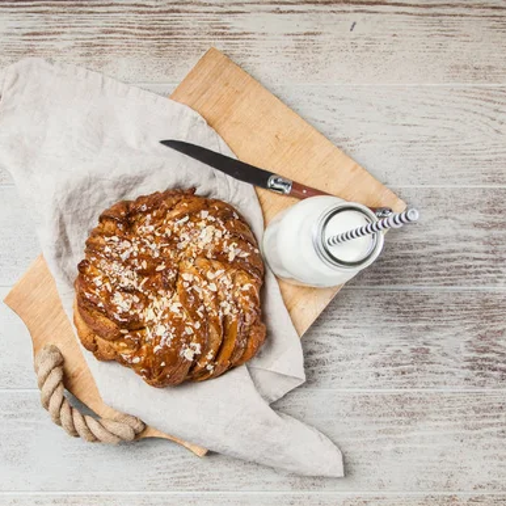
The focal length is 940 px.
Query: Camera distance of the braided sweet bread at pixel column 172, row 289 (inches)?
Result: 34.0 inches.
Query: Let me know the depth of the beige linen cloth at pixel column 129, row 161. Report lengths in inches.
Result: 35.9 inches.
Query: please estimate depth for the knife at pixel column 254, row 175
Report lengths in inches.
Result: 35.8 inches.
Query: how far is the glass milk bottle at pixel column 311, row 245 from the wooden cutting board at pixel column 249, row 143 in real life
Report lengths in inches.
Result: 5.9 inches.
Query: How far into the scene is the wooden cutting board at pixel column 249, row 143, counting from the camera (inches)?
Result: 36.9 inches.
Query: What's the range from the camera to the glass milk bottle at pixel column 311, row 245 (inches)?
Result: 33.0 inches.
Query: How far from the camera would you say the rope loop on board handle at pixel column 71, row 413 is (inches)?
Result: 35.5 inches.
